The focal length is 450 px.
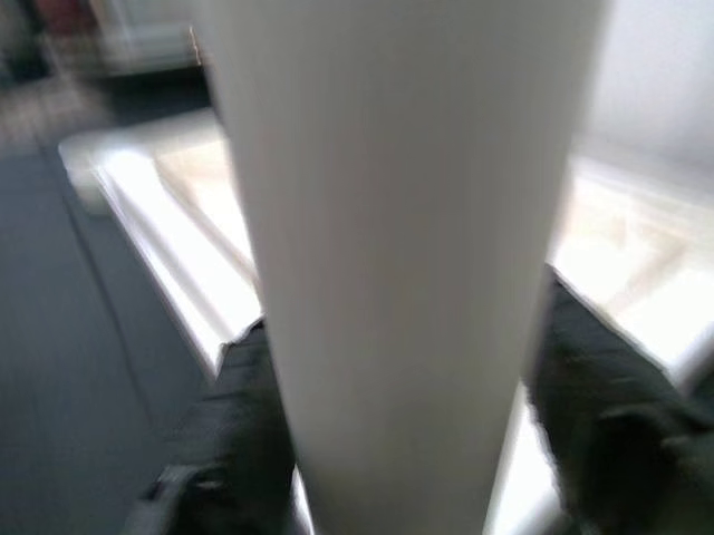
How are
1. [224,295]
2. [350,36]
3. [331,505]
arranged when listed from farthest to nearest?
[224,295], [331,505], [350,36]

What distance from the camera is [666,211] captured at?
11.61 inches

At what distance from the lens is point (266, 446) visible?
0.06 metres

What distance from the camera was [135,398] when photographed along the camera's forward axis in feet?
0.63

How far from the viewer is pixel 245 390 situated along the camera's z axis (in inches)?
2.55

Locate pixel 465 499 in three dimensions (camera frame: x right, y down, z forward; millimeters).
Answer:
(17, 36, 67)

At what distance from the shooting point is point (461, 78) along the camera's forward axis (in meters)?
0.04

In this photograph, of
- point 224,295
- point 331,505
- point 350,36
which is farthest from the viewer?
point 224,295

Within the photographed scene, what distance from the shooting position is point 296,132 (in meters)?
0.05

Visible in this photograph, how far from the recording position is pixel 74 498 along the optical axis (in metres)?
0.16

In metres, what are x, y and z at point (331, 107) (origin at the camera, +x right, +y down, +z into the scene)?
(-0.002, -0.016, 0.047)

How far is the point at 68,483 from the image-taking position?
0.16m

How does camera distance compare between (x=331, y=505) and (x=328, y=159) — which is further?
(x=331, y=505)

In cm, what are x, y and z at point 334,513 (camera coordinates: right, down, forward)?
(-0.3, 3.9, 7.0)

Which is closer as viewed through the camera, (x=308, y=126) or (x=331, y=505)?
(x=308, y=126)

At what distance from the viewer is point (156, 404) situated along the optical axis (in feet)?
0.62

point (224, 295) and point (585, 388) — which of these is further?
point (224, 295)

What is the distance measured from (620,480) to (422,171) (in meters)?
0.05

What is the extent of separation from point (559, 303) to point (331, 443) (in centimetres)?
4.3

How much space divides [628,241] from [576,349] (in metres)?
0.25

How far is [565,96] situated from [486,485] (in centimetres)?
5.6
